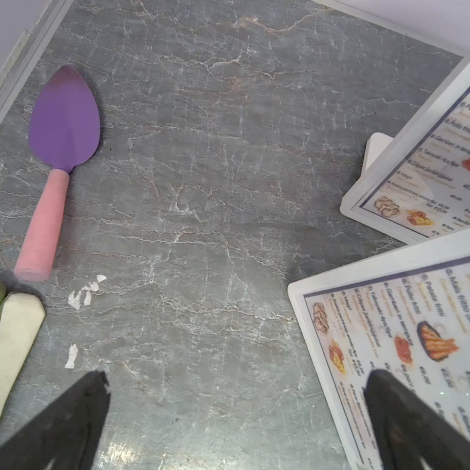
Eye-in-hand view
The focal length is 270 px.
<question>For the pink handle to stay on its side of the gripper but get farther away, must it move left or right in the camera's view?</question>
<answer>left</answer>
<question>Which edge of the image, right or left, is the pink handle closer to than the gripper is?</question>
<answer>left</answer>
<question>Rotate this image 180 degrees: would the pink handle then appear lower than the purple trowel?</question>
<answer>no</answer>
